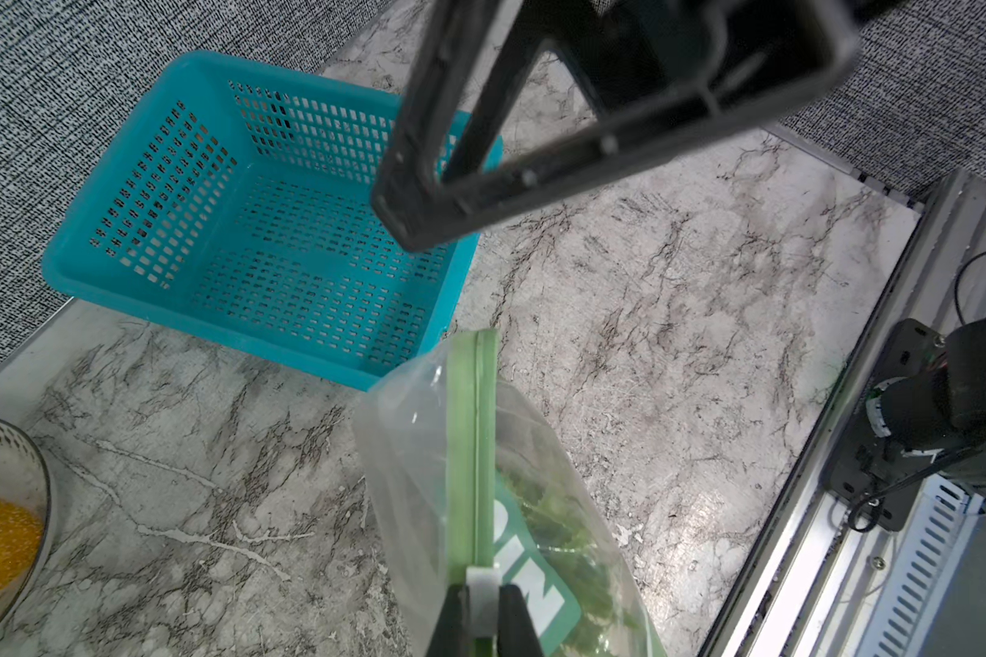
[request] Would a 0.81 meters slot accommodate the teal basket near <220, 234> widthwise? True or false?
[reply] True
